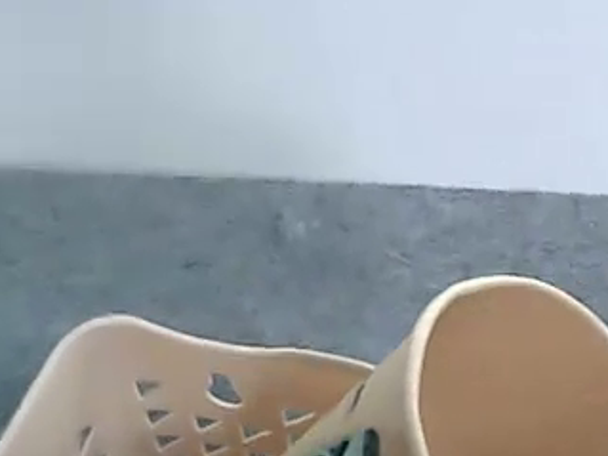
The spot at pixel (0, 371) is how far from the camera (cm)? From where the picture was taken, the spot at pixel (0, 371) is about 44.0 cm away.
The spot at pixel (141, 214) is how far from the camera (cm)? From where the picture was taken, the spot at pixel (141, 214) is about 51.5 cm away.
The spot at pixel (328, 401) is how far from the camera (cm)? From where the picture was taken, the spot at pixel (328, 401) is about 25.4 cm away.
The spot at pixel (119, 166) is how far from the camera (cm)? From where the picture was taken, the spot at pixel (119, 166) is about 54.2 cm away.
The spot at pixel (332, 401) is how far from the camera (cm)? From where the picture was taken, the spot at pixel (332, 401) is about 25.3 cm away.
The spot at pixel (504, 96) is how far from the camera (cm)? From where the picture was taken, the spot at pixel (504, 96) is about 47.3 cm away.
